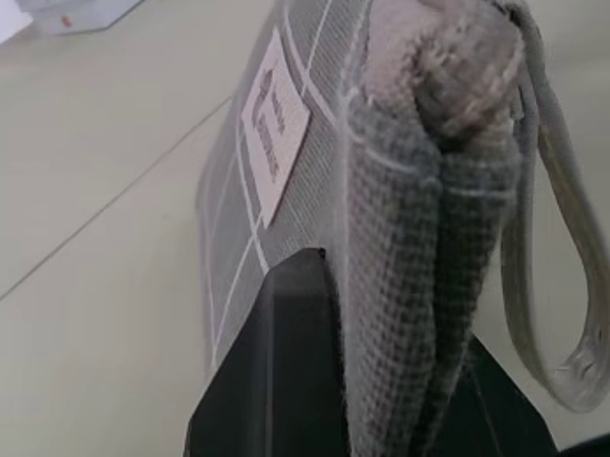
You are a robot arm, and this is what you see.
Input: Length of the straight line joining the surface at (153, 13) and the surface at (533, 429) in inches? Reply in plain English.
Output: Straight line: 20.6 inches.
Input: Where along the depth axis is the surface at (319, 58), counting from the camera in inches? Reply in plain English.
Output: Estimated at 5.4 inches.
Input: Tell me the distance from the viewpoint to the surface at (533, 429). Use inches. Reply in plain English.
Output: Looks like 2.6 inches.
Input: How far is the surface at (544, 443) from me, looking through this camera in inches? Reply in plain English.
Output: It's 2.6 inches away.
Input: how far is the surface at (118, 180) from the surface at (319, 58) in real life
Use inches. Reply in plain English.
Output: Around 8.6 inches.
